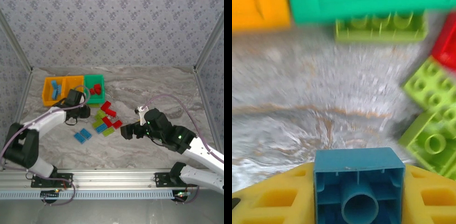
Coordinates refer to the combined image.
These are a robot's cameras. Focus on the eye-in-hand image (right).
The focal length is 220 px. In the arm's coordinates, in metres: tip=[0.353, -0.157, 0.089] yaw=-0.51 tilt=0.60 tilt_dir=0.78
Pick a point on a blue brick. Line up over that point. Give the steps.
Blue brick: at (359, 175)
Spot straight below the gripper: (358, 177)
Offset right in the picture ≈ -0.003 m
Offset up in the picture ≈ 0.005 m
Picture right, in the arm's axes = (cos(yaw), sin(yaw)) = (cos(-0.51), sin(-0.51)) = (0.873, -0.488)
Picture up, in the arm's axes = (-sin(yaw), cos(yaw)) = (0.488, 0.873)
Move = offset right × picture right + offset up × picture up = -0.003 × (0.873, -0.488) + 0.005 × (0.488, 0.873) = (0.000, 0.006) m
Goal = tip + move = (0.353, -0.157) + (0.000, 0.006) = (0.353, -0.151) m
Distance to move = √(0.000² + 0.006²) = 0.006 m
Lined up already (within 0.02 m)? 0.006 < 0.02, so yes
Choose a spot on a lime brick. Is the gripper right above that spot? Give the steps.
Lime brick: at (380, 27)
Spot straight below the gripper: (358, 177)
Offset right in the picture ≈ 0.024 m
Offset up in the picture ≈ 0.088 m
Picture right, in the arm's axes = (cos(yaw), sin(yaw)) = (cos(-0.51), sin(-0.51)) = (0.873, -0.488)
Picture up, in the arm's axes = (-sin(yaw), cos(yaw)) = (0.488, 0.873)
Move = offset right × picture right + offset up × picture up = 0.024 × (0.873, -0.488) + 0.088 × (0.488, 0.873) = (0.064, 0.065) m
Goal = tip + move = (0.353, -0.157) + (0.064, 0.065) = (0.417, -0.092) m
Distance to move = √(0.064² + 0.065²) = 0.091 m
Lined up (within 0.02 m)? 0.091 ≥ 0.02, so no
